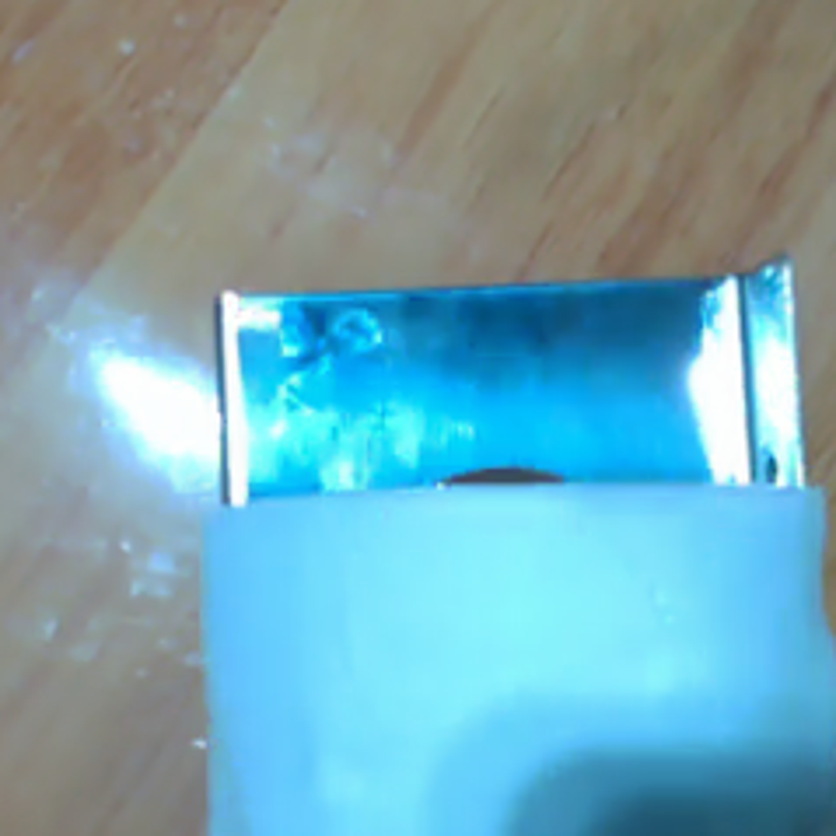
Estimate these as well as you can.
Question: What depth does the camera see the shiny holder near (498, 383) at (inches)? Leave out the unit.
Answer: 11.4

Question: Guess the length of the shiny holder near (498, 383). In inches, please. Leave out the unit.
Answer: 4.1

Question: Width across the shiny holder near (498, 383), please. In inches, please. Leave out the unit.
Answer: 1.3

